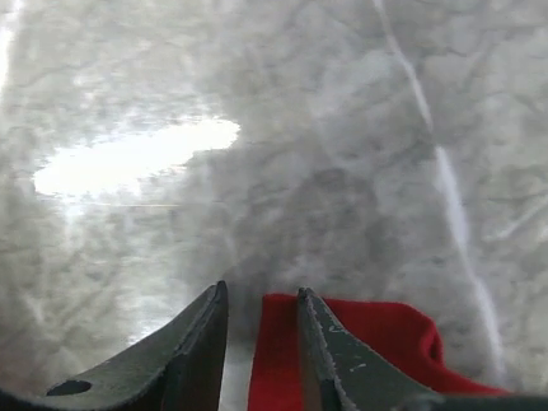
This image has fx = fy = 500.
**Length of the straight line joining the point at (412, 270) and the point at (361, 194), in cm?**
Approx. 3 centimetres.

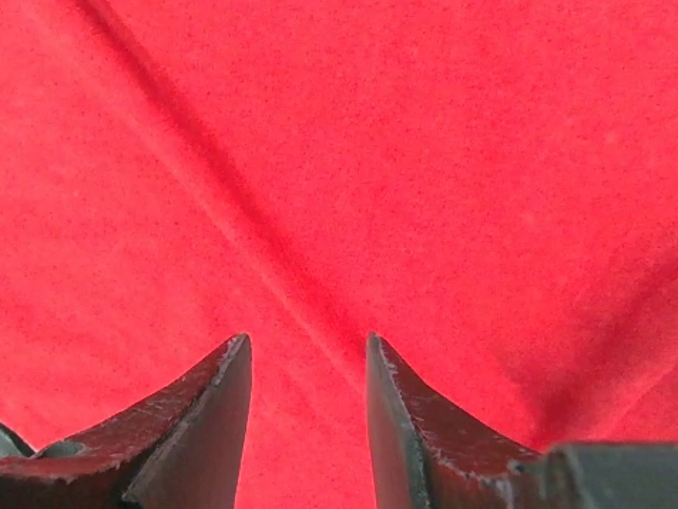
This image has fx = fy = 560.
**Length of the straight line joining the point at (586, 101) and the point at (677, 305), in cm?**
Approx. 8 centimetres.

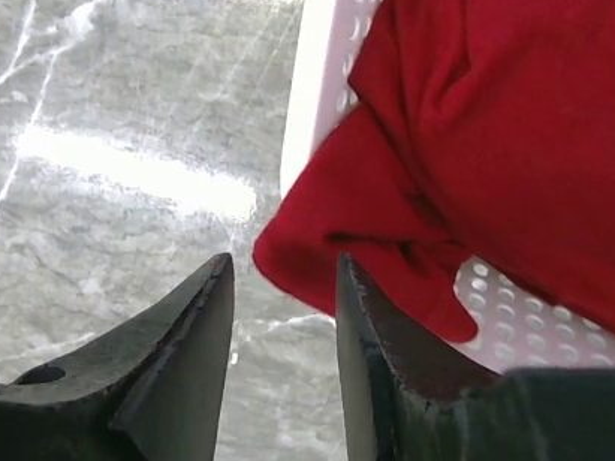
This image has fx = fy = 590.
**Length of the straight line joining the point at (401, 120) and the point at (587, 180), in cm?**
Approx. 6 centimetres.

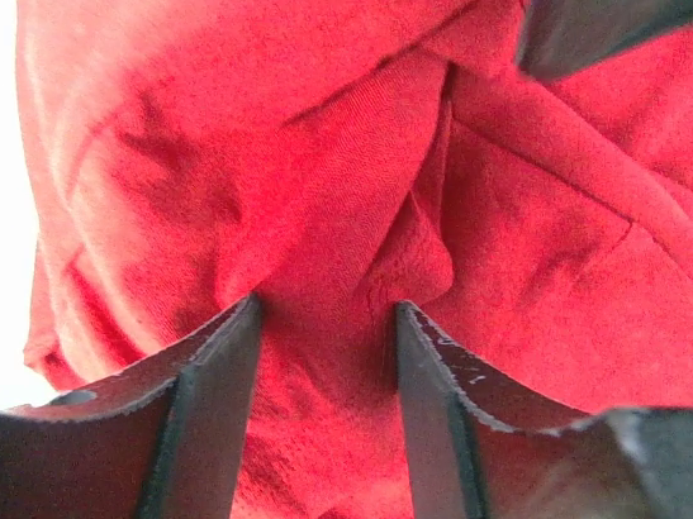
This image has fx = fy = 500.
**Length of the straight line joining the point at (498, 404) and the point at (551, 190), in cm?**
Approx. 9 centimetres.

